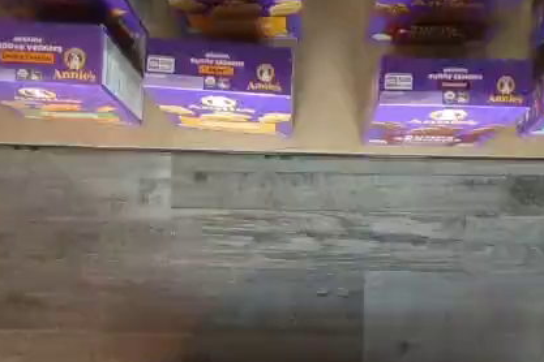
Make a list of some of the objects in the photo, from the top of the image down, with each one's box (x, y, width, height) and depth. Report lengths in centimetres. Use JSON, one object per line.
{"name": "purple cracker box", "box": [145, 39, 149, 96], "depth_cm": 73.2}
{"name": "purple cracker box", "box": [365, 55, 166, 90], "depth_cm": 72.7}

